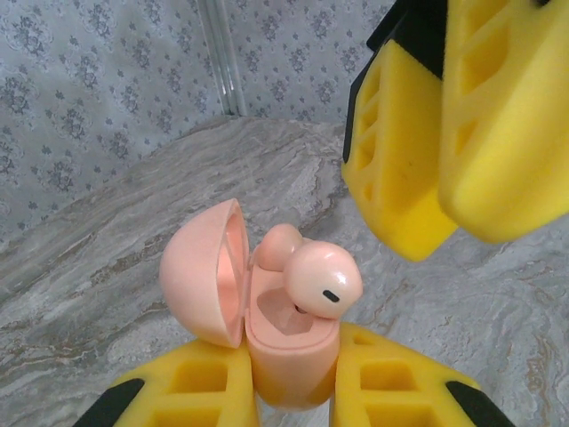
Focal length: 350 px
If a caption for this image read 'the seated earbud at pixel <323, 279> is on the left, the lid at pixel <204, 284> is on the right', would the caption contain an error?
yes
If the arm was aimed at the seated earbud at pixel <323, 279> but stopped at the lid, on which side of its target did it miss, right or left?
left
